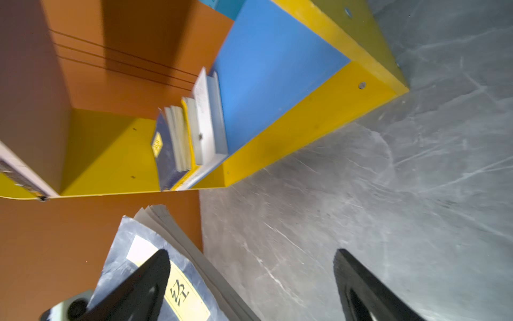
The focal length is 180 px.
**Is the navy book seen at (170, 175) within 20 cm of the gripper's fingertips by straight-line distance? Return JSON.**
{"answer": false}

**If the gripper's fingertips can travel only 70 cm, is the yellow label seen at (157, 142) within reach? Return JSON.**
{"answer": true}

